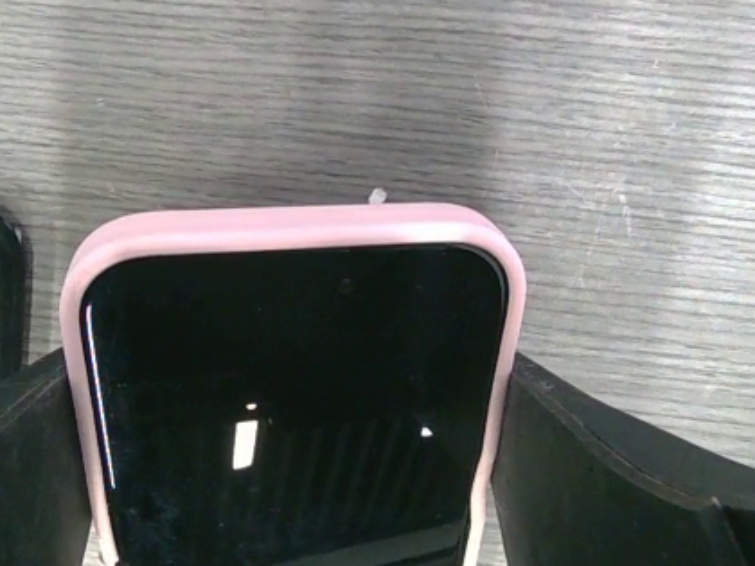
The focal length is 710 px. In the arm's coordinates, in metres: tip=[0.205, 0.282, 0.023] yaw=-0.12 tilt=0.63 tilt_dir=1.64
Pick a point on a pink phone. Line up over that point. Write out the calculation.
Pink phone: at (292, 385)
Where the gripper would land: (295, 362)
Error right in the image ≈ 0.004 m
Error up in the image ≈ 0.008 m (measured in the arm's xy plane; from this camera angle, the point appears below the landing spot)
Image right, in the arm's axes = (cos(yaw), sin(yaw)) = (cos(-0.12), sin(-0.12)) = (0.993, -0.120)
Image up, in the arm's axes = (-sin(yaw), cos(yaw)) = (0.120, 0.993)
Move = error right × image right + error up × image up = 0.004 × (0.993, -0.120) + 0.008 × (0.120, 0.993) = (0.005, 0.007) m
Goal = tip + move = (0.205, 0.282) + (0.005, 0.007) = (0.210, 0.289) m
Length of the move = √(0.005² + 0.007²) = 0.009 m
Lined up before the move (within 0.02 m)? 0.009 < 0.02, so yes
